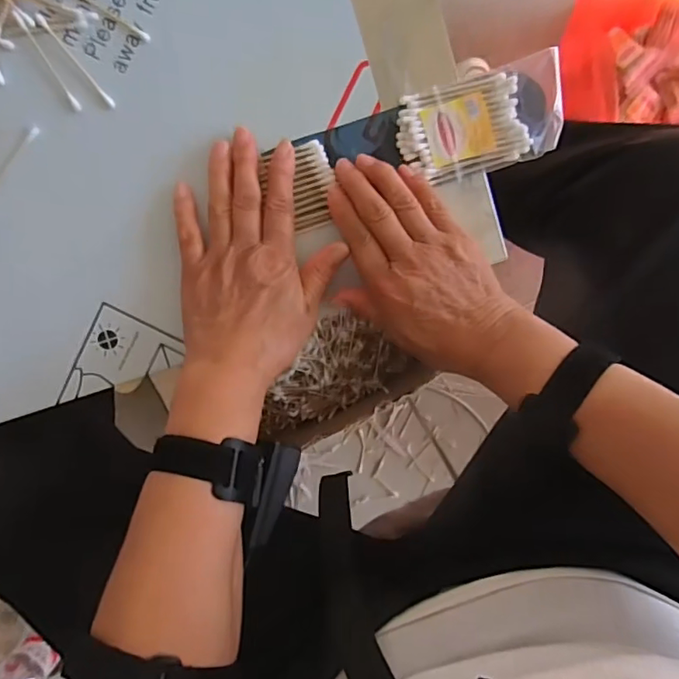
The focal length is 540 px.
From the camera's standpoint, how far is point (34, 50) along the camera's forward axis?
35.9 cm

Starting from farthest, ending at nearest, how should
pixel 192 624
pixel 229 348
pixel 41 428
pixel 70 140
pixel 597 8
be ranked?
pixel 597 8 > pixel 41 428 > pixel 70 140 > pixel 229 348 > pixel 192 624

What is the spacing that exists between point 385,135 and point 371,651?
1.072 feet

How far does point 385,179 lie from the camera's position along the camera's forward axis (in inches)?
14.01

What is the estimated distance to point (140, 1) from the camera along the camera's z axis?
361 mm

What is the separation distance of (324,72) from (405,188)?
104mm

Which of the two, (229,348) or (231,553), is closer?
(231,553)

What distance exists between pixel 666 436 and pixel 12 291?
1.377 ft

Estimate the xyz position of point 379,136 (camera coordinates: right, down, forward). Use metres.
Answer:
(0.028, -0.142, 0.378)

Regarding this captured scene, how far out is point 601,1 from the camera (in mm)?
697

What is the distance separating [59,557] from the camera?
0.404 metres

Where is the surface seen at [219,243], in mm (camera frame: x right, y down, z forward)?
(-81, -65, 362)

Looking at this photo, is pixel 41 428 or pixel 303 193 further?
pixel 41 428

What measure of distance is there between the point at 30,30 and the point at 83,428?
0.927ft

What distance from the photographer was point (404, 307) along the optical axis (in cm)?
34.5

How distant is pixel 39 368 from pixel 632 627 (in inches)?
16.21

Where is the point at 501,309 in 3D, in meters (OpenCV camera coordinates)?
(0.103, -0.019, 0.338)

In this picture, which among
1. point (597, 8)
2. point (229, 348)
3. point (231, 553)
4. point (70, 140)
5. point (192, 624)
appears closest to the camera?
point (192, 624)

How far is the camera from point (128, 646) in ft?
0.828

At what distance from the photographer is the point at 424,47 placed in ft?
1.223

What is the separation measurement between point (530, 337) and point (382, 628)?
189 millimetres

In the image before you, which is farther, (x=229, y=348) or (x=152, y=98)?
(x=152, y=98)

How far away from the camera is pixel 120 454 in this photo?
43.8 cm
